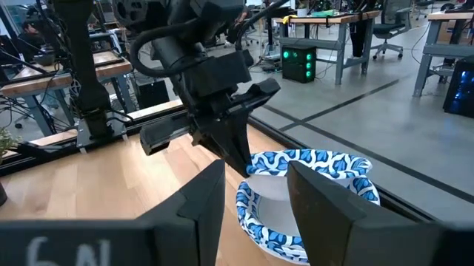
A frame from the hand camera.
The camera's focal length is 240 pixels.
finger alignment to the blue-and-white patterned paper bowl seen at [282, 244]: 4.0 cm to the right, 15.4 cm down
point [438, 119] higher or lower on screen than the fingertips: higher
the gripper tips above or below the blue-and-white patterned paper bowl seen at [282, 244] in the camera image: above
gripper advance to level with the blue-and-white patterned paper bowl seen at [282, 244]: 10.7 cm
